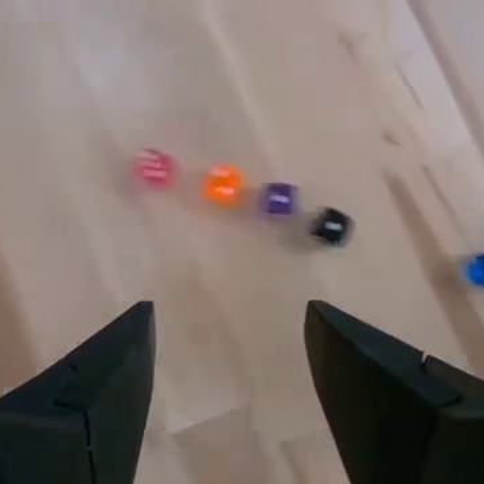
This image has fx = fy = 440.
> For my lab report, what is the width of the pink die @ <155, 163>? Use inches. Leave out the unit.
0.8
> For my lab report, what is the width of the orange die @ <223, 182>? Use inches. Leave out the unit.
0.7
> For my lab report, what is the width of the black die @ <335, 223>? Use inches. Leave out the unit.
0.6
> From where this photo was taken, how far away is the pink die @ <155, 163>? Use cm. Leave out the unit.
20.6
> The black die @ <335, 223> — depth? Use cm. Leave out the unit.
19.0
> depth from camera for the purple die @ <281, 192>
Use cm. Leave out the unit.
19.7
